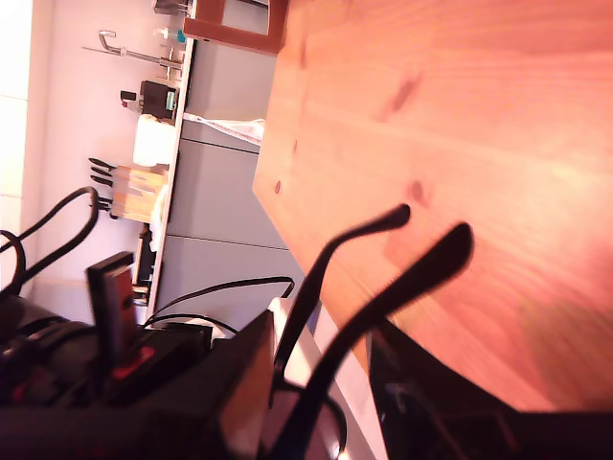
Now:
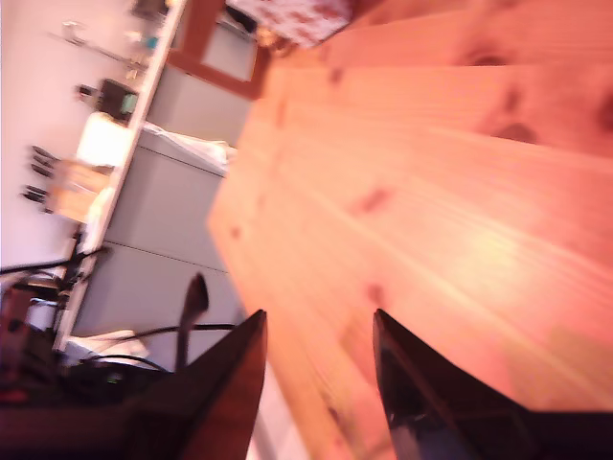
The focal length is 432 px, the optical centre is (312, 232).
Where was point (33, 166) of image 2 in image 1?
[92, 177]
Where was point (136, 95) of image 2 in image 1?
[174, 91]
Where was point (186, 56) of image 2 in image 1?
[204, 21]
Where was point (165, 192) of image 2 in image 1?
[215, 179]
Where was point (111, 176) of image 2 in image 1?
[165, 175]
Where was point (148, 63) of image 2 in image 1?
[181, 59]
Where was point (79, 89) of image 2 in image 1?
[121, 96]
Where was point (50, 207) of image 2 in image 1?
[115, 213]
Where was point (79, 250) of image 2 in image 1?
[147, 249]
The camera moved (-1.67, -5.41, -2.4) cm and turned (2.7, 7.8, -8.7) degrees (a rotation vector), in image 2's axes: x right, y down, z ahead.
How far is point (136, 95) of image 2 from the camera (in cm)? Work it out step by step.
Same point in image 1: (174, 91)
Lens distortion: small
Without the rotation = (174, 91) rotated by (-2.7, -7.8, 8.7) degrees = (132, 82)
Parallax in y = 82 - 95 = -13 px
Pixels from centre = 82 - 232 = -150 px
Depth = (focal length * move down - pixels from centre * move ahead) / parallax = (432 * (-5.41) - (-150) * (-2.4)) / (-13) = (-2337.12 - 360) / (-13) = -2697.12 / (-13) = 207.5 cm
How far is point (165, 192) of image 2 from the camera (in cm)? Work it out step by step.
Same point in image 1: (215, 179)
Lens distortion: small
Without the rotation = (215, 179) rotated by (-2.7, -7.8, 8.7) degrees = (160, 179)
Parallax in y = 179 - 192 = -13 px
Pixels from centre = 179 - 232 = -53 px
Depth = (focal length * move down - pixels from centre * move ahead) / parallax = (432 * (-5.41) - (-53) * (-2.4)) / (-13) = (-2337.12 - 127.2) / (-13) = -2464.32 / (-13) = 189.6 cm
